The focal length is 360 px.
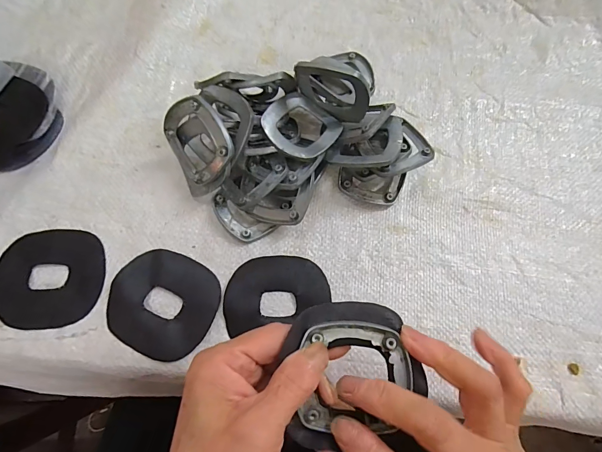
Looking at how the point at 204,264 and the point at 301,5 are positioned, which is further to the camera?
the point at 301,5

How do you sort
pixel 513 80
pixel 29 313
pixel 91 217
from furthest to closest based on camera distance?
pixel 513 80 → pixel 91 217 → pixel 29 313

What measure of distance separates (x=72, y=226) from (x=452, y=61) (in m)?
0.387

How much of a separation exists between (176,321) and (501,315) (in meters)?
0.257

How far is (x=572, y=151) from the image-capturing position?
0.323 m

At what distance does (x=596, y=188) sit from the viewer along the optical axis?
1.015 feet

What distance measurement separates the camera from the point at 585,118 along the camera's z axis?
1.092ft

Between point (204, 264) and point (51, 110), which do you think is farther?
point (51, 110)

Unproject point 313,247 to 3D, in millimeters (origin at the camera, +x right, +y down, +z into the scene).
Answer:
(11, 18, 299)

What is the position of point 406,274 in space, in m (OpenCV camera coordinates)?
(0.088, 0.041, 0.290)

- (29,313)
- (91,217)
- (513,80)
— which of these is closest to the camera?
(29,313)

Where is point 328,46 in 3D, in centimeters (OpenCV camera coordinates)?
(2.9, -18.4, 36.4)

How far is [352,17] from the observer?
0.373 metres

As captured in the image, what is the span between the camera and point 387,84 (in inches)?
13.65

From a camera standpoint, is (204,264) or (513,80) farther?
(513,80)

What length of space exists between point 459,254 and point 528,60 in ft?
0.748

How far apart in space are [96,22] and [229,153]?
9.40 inches

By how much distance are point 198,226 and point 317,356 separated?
0.550ft

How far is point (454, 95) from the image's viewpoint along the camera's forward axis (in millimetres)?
342

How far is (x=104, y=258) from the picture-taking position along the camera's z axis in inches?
11.57

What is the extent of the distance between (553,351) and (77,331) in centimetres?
36.6

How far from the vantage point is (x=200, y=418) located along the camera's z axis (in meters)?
0.166

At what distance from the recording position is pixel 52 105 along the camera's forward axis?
1.091 feet
